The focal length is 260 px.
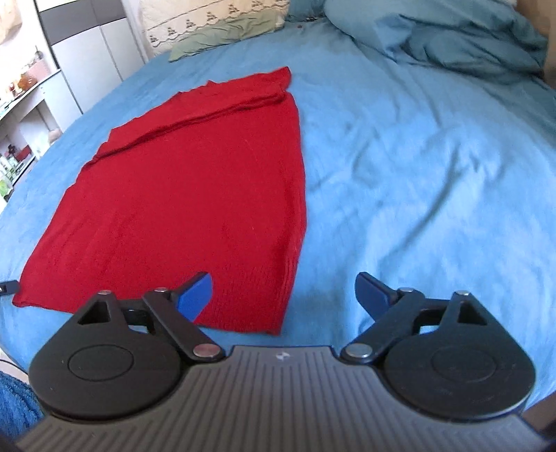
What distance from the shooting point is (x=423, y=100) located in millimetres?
308

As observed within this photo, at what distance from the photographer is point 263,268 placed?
17.7 cm

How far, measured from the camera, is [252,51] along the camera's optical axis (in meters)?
0.767

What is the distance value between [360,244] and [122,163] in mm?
375

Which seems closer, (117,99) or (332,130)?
(332,130)

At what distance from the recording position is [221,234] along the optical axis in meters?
0.207

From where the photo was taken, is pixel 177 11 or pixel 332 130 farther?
pixel 177 11

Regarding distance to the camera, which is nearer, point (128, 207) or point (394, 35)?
point (128, 207)

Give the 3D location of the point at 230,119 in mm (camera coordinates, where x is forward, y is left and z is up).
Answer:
(362, 79, 151)

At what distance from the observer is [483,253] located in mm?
147

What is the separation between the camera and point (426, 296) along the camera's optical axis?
0.141 meters

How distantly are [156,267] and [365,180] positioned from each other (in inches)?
7.67

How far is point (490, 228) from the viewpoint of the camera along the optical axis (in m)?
0.158

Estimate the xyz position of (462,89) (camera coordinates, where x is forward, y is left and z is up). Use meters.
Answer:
(0.324, -0.309, 0.226)

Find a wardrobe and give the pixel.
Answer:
(90, 45)

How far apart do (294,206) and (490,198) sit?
0.181 m

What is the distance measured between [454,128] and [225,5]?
1.678m

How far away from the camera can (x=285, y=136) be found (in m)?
0.293
